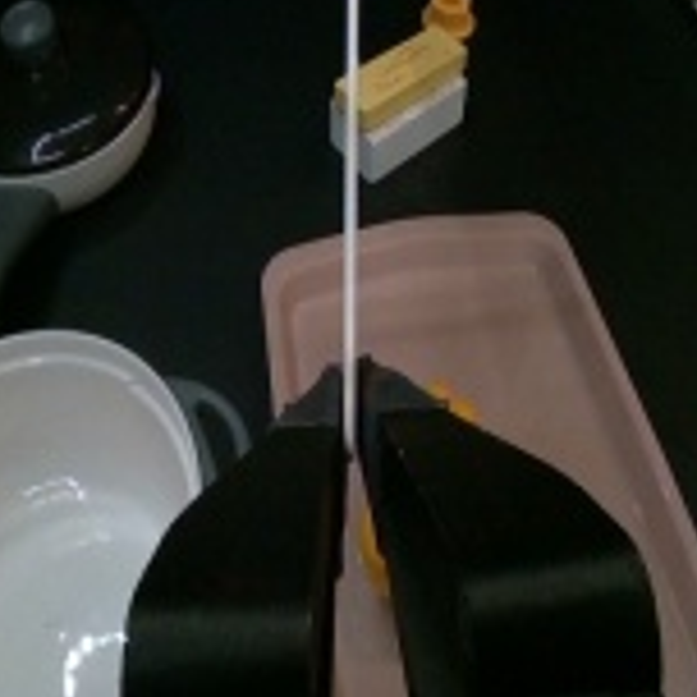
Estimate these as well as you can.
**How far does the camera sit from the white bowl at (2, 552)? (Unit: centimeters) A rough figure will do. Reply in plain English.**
From the lens, the white bowl at (2, 552) is about 27 cm away.

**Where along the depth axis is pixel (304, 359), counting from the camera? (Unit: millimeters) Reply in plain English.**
The distance from the camera to pixel (304, 359) is 340 mm.

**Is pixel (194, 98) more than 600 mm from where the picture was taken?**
No.

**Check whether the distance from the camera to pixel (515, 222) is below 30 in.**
Yes.

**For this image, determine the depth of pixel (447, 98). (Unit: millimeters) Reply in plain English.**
The range from the camera to pixel (447, 98) is 421 mm.

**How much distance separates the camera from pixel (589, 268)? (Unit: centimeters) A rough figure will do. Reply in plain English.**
The camera sees pixel (589, 268) at a depth of 38 cm.

